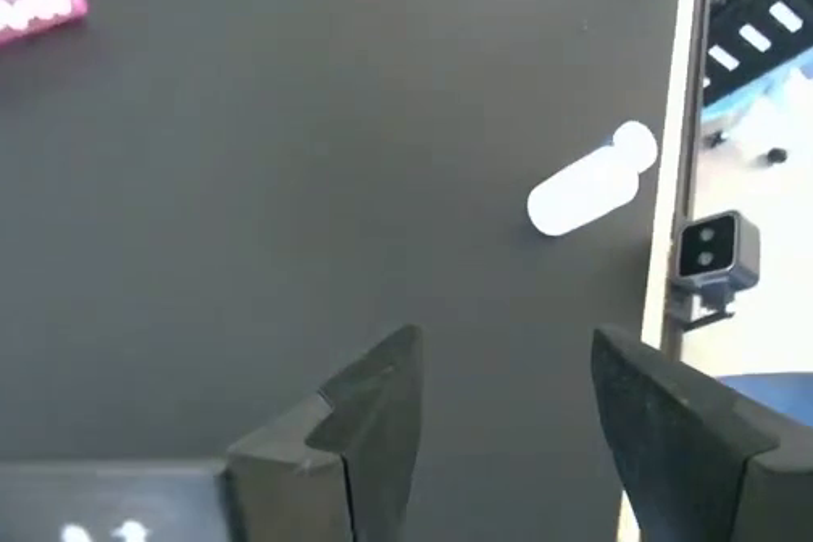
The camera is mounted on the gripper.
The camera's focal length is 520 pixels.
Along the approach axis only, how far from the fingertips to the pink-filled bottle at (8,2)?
~12.5 centimeters
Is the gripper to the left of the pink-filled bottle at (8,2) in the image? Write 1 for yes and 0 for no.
0
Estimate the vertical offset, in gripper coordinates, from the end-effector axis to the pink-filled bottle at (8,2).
8.0 centimeters up
